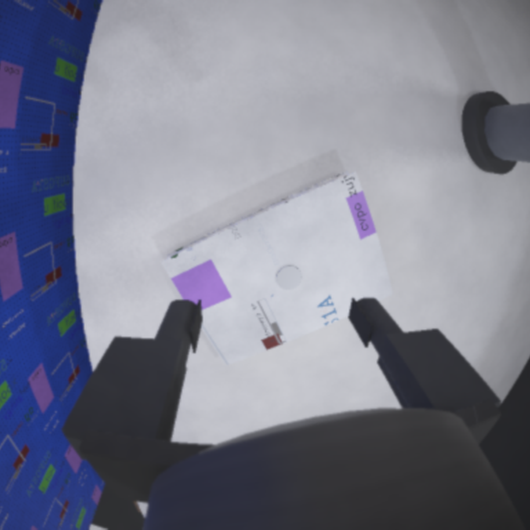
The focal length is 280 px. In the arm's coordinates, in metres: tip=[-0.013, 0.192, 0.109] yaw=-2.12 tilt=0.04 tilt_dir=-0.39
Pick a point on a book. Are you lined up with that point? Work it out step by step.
Book: at (271, 243)
Spot straight below the gripper: (261, 236)
Error right in the picture ≈ 0.008 m
Error up in the picture ≈ -0.006 m
Picture right, in the arm's axes = (cos(yaw), sin(yaw)) = (cos(-2.12), sin(-2.12)) = (-0.522, -0.853)
Picture up, in the arm's axes = (-sin(yaw), cos(yaw)) = (0.853, -0.522)
Move = error right × picture right + error up × picture up = 0.008 × (-0.522, -0.853) + (-0.006) × (0.853, -0.522) = (-0.009, -0.004) m
Goal = tip + move = (-0.013, 0.192) + (-0.009, -0.004) = (-0.022, 0.188) m
Length of the move = √((-0.009)² + (-0.004)²) = 0.010 m
Lined up (within 0.02 m)? 0.010 < 0.02, so yes
